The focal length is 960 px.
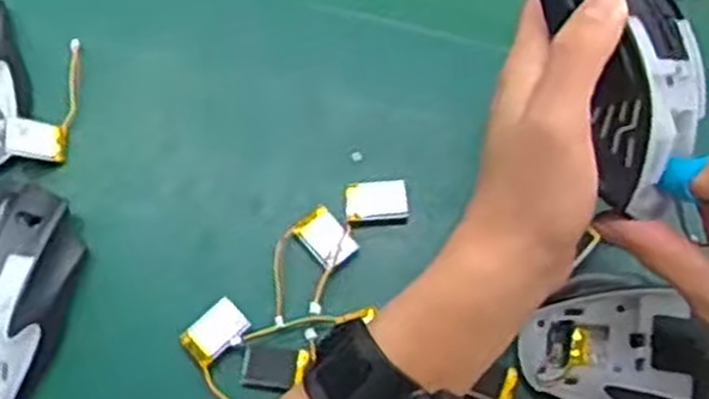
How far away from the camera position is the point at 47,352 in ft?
1.583

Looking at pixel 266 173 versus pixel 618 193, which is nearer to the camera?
pixel 618 193

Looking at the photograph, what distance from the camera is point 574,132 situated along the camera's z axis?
1.158 feet

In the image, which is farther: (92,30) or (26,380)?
(92,30)

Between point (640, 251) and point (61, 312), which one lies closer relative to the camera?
point (640, 251)

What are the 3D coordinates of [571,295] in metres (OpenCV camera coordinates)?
(0.109, 0.048, 0.479)

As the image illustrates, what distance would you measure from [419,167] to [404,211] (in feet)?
0.082

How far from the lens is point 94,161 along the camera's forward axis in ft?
1.738

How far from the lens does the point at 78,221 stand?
516mm

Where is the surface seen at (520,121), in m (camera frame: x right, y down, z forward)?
(0.063, -0.029, 0.362)

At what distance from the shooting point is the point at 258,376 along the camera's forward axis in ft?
1.565

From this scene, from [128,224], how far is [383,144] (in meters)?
0.143

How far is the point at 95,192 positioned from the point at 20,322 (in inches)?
3.44

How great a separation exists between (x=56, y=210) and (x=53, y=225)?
0.033ft

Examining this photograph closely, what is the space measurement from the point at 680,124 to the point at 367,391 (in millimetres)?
164

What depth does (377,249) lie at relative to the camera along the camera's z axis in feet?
1.660

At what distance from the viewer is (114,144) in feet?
1.755

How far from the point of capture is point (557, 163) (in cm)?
35.1

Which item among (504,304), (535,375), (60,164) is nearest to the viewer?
(504,304)

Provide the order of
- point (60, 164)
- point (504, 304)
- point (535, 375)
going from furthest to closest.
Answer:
point (60, 164) > point (535, 375) > point (504, 304)

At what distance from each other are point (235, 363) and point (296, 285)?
0.049 m

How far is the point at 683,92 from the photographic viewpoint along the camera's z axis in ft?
1.250

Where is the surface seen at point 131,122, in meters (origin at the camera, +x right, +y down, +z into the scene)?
(-0.125, -0.043, 0.542)
